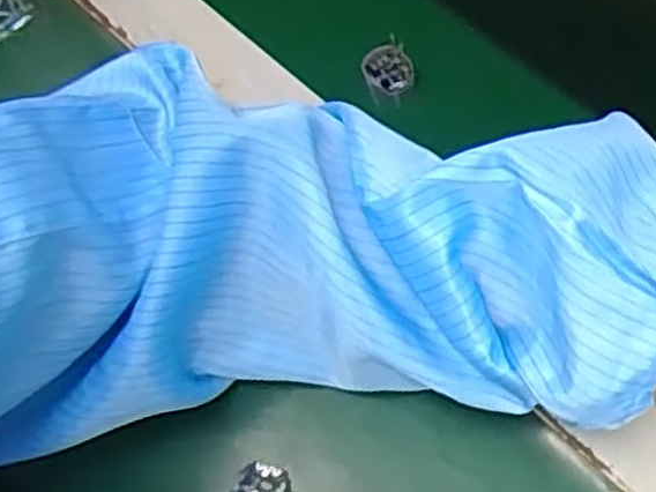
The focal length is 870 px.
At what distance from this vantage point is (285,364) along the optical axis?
1.281 feet

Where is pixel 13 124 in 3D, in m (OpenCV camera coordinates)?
(-0.104, -0.042, 0.326)

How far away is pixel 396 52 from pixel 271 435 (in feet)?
0.695

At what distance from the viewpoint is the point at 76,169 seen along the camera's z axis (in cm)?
34.2

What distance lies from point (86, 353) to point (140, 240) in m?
0.050

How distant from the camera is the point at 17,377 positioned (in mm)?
344

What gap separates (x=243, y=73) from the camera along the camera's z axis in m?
0.511

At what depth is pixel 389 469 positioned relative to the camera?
14.88 inches

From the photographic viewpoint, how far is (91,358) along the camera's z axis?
363mm

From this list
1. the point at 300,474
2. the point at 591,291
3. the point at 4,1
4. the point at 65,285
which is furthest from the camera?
the point at 4,1

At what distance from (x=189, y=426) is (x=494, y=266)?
157 mm

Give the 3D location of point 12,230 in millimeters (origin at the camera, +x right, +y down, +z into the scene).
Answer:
(-100, -5, 313)

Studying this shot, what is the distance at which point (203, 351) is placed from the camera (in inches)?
15.33

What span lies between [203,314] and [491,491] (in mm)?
141

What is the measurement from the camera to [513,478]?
36.0cm

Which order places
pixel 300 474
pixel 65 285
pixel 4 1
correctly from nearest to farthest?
pixel 65 285 → pixel 300 474 → pixel 4 1

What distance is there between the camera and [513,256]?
0.333 m

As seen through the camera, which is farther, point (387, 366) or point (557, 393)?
point (387, 366)

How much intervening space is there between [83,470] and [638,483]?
23.9 cm

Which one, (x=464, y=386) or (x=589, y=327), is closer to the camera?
(x=589, y=327)

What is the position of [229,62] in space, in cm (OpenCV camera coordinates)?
(-5.3, -10.4, 51.2)

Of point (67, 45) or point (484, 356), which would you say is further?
point (67, 45)
